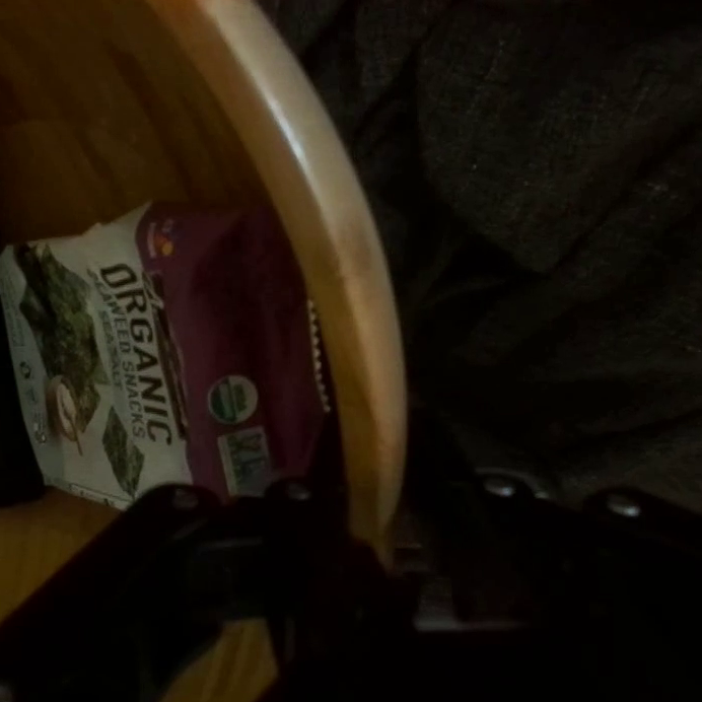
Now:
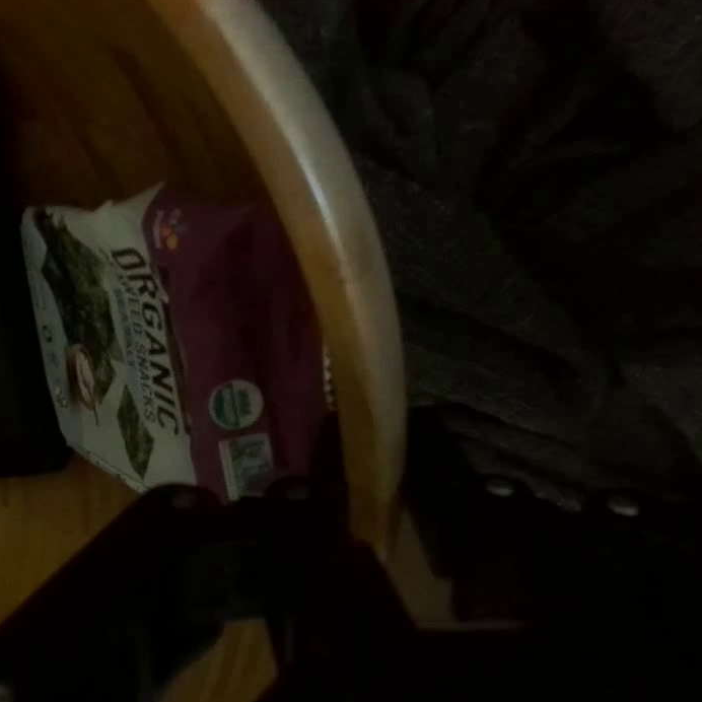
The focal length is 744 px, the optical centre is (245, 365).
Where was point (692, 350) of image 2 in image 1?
[617, 456]
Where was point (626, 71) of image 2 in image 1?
[479, 229]
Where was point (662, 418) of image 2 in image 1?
hidden
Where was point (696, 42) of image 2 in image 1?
[531, 202]
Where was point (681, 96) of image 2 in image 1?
[533, 247]
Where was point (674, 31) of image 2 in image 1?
[508, 197]
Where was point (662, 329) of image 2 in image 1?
[585, 440]
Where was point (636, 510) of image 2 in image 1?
on the gripper
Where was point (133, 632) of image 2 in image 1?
on the gripper
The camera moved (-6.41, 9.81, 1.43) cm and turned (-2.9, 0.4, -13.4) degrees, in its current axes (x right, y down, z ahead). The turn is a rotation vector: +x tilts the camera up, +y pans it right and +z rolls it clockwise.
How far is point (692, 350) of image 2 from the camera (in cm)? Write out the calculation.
In image 1: (617, 456)
Lens distortion: small
Corrected for the turn = (617, 456) rotated by (2.9, -0.4, 13.4) degrees = (581, 500)
Disparity in y = 500 - 350 = 150 px
Pixels from centre = 500 - 365 = 135 px
Depth = (focal length * move down - pixels from centre * move ahead) / disparity = (744 * 9.81 - 135 * 1.43) / 150 = (7298.64 - 193.05) / 150 = 7105.59 / 150 = 47.4 cm
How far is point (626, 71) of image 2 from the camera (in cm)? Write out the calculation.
In image 1: (479, 229)
Lens distortion: small
Corrected for the turn = (479, 229) rotated by (2.9, -0.4, 13.4) degrees = (505, 248)
Disparity in y = 248 - 71 = 177 px
Pixels from centre = 248 - 365 = -117 px
Depth = (focal length * move down - pixels from centre * move ahead) / disparity = (744 * 9.81 - (-117) * 1.43) / 177 = (7298.64 - (-167.31)) / 177 = 7465.95 / 177 = 42.2 cm
